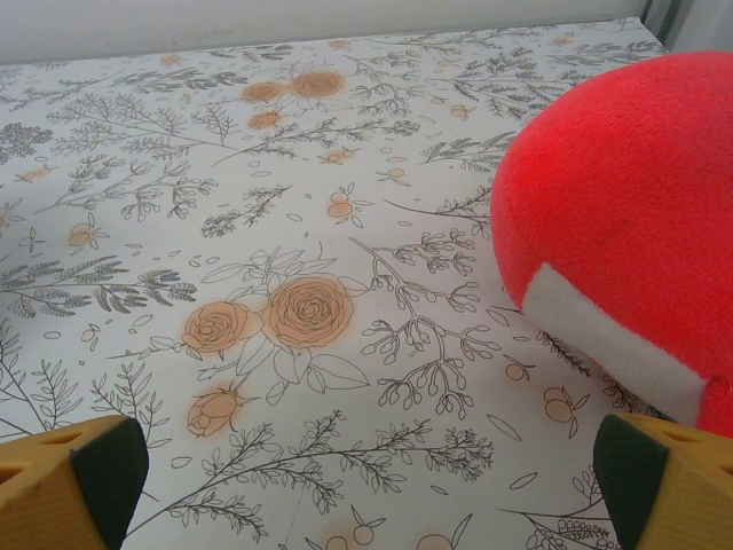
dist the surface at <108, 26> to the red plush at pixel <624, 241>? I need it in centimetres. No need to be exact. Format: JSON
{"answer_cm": 49}

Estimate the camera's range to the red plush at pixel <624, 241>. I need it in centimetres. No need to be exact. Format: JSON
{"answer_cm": 12}

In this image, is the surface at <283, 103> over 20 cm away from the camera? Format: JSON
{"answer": true}

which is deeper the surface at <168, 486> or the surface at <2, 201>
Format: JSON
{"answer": "surface at <2, 201>"}

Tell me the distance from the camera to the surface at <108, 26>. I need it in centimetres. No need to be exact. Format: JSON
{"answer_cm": 42}

